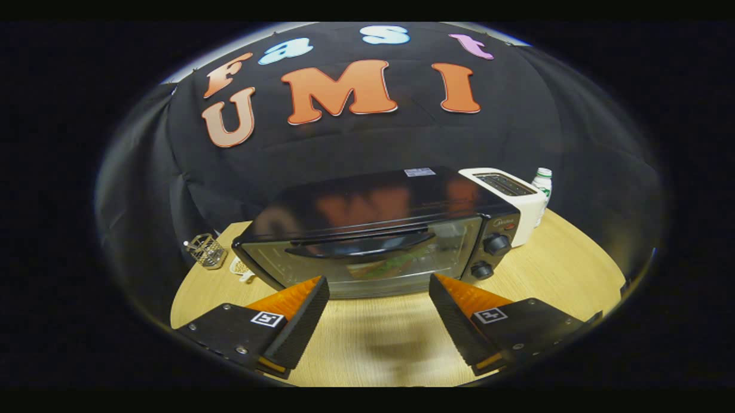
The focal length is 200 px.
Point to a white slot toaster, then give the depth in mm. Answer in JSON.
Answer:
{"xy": [516, 195], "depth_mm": 284}

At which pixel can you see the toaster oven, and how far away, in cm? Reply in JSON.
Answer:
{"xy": [379, 228], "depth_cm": 20.0}

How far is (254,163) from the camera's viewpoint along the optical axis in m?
0.69

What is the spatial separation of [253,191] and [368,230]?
759 mm

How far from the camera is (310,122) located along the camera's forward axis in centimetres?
59.8

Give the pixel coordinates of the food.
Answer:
(391, 265)

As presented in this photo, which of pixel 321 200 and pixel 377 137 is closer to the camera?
pixel 321 200

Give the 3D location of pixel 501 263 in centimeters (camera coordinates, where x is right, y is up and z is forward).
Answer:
(27.9, -13.6, 32.5)

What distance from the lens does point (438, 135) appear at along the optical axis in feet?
1.99

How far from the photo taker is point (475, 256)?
22.3 cm

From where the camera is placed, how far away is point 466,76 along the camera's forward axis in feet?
1.57

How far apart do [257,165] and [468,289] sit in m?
0.82

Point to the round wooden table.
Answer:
(564, 264)

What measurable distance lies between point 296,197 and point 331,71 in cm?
53.1

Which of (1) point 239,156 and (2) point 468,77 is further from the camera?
(1) point 239,156

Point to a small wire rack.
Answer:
[207,251]

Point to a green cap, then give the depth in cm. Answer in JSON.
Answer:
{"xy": [542, 184], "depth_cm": 30.7}

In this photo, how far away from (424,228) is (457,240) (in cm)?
5.4

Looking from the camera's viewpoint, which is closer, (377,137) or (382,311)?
(382,311)

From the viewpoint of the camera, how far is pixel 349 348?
0.722ft

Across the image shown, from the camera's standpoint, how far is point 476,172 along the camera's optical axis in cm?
40.7

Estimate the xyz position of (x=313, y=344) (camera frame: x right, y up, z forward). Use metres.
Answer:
(-0.092, -0.252, 0.230)

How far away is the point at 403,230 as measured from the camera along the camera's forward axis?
0.19m
